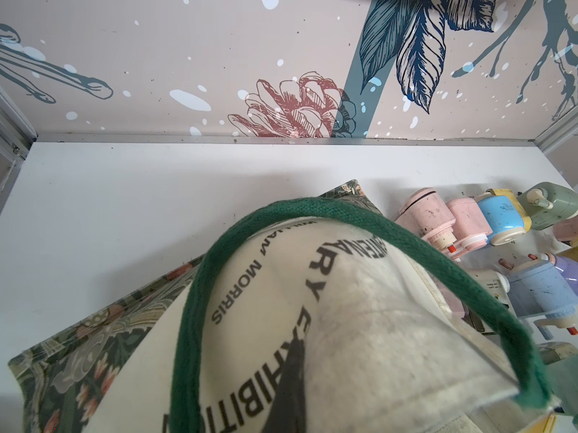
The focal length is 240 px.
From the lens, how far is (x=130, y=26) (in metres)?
0.340

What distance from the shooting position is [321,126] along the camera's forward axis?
1.704 ft

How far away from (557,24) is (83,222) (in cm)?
85.4

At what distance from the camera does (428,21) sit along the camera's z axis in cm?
38.4

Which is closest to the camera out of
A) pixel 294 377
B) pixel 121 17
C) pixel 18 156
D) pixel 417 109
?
pixel 294 377

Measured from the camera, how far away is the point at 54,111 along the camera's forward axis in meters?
0.416

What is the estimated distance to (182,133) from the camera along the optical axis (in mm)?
480

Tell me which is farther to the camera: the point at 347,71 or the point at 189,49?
the point at 347,71

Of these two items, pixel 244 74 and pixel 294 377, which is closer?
pixel 294 377

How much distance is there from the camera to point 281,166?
45.5 cm

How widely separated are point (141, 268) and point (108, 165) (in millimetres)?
181

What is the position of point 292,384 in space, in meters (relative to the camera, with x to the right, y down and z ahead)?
(0.001, 0.046, 0.072)

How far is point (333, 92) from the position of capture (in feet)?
1.516

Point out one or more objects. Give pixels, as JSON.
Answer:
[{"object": "green handle", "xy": [218, 270]}]

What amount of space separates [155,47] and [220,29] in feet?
0.327

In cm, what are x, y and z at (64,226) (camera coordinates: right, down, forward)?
(-30.1, 1.3, 34.7)

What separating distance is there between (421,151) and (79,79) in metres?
0.642

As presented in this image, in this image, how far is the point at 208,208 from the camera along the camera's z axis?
39.1cm
